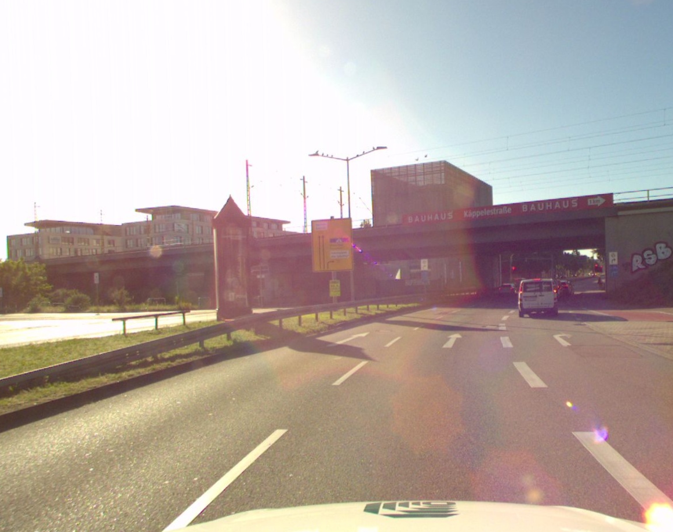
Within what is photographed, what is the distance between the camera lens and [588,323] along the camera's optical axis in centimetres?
2252

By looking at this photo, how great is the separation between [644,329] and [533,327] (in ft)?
14.0

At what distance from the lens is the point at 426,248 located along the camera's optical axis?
1998 inches

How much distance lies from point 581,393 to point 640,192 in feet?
118

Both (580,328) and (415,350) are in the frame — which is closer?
(415,350)

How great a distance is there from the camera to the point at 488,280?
68383 mm

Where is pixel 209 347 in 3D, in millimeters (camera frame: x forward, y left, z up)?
(15157, 3235, -2109)

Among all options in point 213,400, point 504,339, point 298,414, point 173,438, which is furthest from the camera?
point 504,339

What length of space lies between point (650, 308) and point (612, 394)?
87.4 feet

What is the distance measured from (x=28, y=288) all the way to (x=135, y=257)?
1201cm

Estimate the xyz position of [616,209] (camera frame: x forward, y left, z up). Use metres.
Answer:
(38.82, -20.39, 4.06)

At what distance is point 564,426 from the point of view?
6.04m

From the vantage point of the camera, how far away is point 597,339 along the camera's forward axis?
1606cm

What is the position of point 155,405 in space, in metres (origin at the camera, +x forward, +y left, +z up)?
(8.08, 2.46, -1.92)

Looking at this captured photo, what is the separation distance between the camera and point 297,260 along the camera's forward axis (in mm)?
65611

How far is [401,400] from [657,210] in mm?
37137

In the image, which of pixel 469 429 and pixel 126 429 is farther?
pixel 126 429

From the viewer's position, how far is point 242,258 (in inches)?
979

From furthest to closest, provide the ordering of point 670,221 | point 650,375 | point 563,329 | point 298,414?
point 670,221, point 563,329, point 650,375, point 298,414

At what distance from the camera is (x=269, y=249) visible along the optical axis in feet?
206

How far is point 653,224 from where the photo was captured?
37.9 meters

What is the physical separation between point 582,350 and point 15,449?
1183 centimetres

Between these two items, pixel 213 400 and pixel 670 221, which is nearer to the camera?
pixel 213 400
